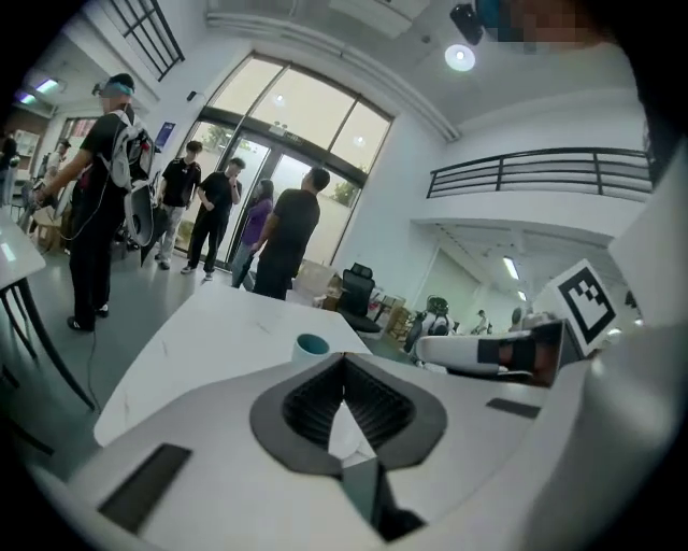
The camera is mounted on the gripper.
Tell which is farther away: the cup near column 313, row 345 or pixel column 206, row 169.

pixel column 206, row 169

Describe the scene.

A gripper is in front of a white table with a cup on it, inside a bright, high-ceilinged room. Several people stand near tall glass doors, and one on the left wears a backpack. A balcony with a dark railing runs along the upper right.

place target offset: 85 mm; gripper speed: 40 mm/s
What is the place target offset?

The place target offset is 85 mm.

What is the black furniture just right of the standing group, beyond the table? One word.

Chair

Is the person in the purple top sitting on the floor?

No, they are standing.

